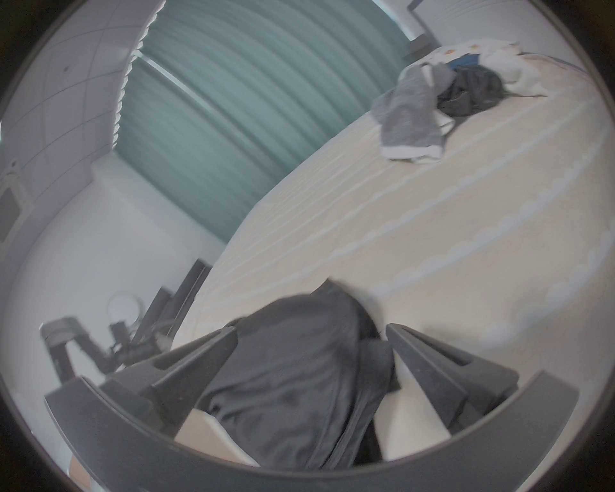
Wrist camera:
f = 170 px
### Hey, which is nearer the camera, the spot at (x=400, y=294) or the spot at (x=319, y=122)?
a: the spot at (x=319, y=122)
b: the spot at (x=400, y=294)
b

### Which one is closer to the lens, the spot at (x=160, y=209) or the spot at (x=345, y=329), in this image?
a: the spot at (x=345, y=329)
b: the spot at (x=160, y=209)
a

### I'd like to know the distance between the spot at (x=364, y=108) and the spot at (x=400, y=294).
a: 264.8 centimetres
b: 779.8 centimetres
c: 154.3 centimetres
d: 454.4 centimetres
c

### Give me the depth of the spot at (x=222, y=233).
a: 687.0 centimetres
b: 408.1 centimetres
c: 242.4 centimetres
c

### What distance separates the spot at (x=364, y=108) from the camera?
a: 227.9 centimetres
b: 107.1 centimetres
b

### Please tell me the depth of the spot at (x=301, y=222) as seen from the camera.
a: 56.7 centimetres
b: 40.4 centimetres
b

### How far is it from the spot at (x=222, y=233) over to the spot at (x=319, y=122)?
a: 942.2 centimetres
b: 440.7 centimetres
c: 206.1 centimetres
c

